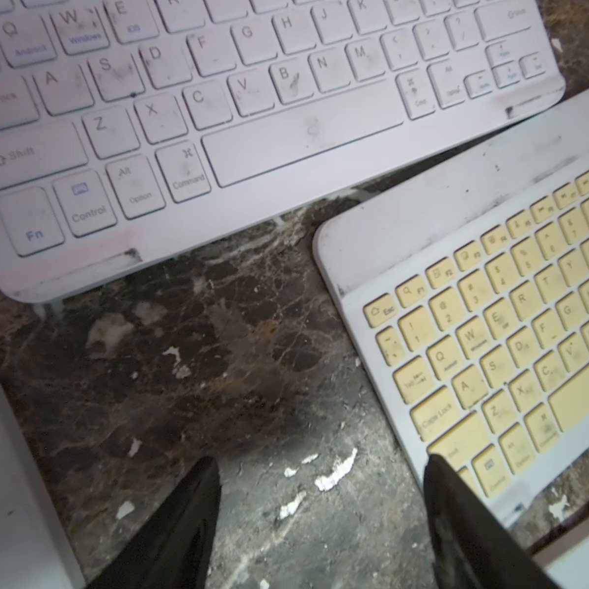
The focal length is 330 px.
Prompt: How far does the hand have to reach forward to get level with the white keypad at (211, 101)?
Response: ~8.0 cm

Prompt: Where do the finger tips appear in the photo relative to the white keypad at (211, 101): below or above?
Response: Below

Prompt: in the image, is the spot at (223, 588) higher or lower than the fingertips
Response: Lower

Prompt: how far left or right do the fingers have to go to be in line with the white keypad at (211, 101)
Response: Left 4.1 cm

